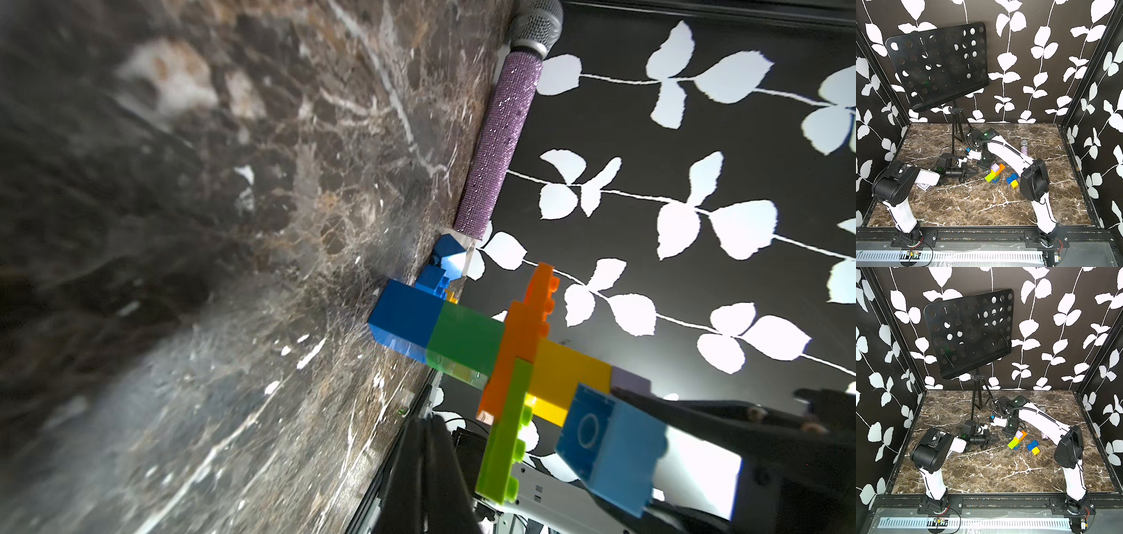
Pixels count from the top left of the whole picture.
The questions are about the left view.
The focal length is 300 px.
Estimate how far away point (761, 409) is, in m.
0.13
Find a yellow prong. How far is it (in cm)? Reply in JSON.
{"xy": [570, 375], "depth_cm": 15.9}
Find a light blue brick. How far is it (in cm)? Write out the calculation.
Pixel: (607, 453)
Opposite edges: (590, 491), (631, 406)
Apparent size = √((631 − 590)² + (491 − 406)²) = 94 px
Physical size ≈ 3.2 cm
Distance = focal length × physical size / apparent size = 300 × 3.2 / 94 = 10.2 cm
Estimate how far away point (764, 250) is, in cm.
56.3
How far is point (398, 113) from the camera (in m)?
0.14
